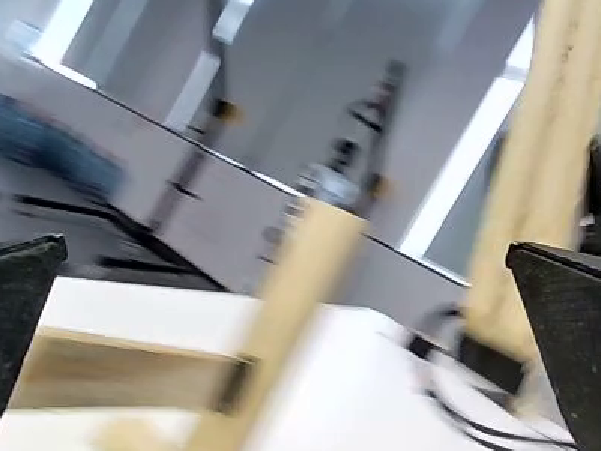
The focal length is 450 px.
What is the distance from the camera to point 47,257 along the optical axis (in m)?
0.091

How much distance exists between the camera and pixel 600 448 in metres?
0.070

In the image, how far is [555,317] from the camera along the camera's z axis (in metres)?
0.081

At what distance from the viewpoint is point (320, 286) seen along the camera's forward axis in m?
0.207

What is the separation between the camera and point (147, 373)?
0.546 feet

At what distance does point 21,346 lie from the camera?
0.085m

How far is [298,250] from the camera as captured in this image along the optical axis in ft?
0.683

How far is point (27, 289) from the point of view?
0.085 metres

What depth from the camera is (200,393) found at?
0.618 feet
